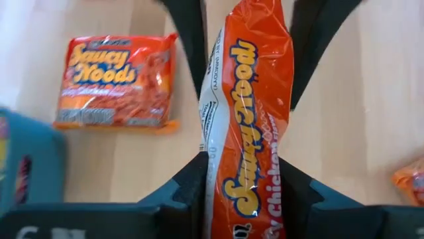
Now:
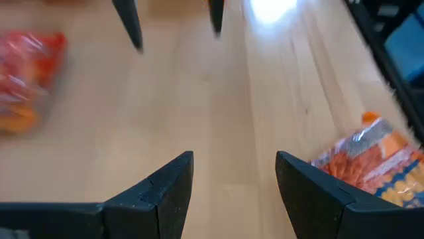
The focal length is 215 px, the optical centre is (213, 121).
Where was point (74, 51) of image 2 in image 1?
[180, 42]
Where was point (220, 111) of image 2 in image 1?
[331, 106]
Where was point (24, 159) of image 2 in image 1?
[170, 154]
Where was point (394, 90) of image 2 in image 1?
out of view
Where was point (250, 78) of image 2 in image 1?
[365, 63]
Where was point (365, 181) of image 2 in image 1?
out of view
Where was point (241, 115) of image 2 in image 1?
[353, 110]
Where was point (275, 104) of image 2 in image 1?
[392, 96]
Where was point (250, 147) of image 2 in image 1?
[361, 144]
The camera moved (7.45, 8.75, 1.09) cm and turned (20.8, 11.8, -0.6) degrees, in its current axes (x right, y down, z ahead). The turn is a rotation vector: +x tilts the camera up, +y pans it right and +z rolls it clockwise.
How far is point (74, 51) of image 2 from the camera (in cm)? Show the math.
Same point in image 1: (180, 42)
Lens distortion: small
With the camera's turn undone = (180, 42) rotated by (-20.8, -11.8, 0.6) degrees = (136, 121)
Parallax in y = 121 - 51 = 70 px
Pixels from centre = 121 - 121 = 0 px
Depth = (focal length * move down - pixels from centre * move ahead) / parallax = (215 * 8.75 - 0 * 1.09) / 70 = (1881.25 - 0) / 70 = 1881.25 / 70 = 26.9 cm
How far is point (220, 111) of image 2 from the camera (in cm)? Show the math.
Same point in image 1: (331, 106)
Lens distortion: small
With the camera's turn undone = (331, 106) rotated by (-20.8, -11.8, 0.6) degrees = (281, 185)
Parallax in y = 185 - 111 = 74 px
Pixels from centre = 185 - 121 = 64 px
Depth = (focal length * move down - pixels from centre * move ahead) / parallax = (215 * 8.75 - 64 * 1.09) / 74 = (1881.25 - 69.76) / 74 = 1811.49 / 74 = 24.5 cm
